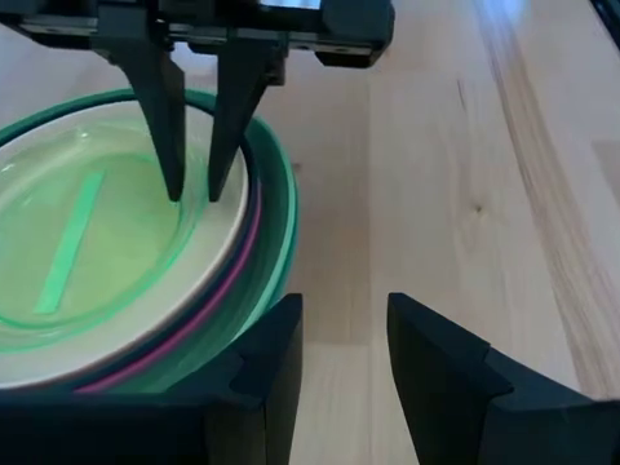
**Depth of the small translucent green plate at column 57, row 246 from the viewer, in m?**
0.239 m

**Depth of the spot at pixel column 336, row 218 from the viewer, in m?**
0.268 m

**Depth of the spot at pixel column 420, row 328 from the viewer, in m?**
0.083 m

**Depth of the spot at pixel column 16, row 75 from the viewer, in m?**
0.432 m

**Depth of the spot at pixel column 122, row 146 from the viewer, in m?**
0.266 m

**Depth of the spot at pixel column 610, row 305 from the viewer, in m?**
0.214 m

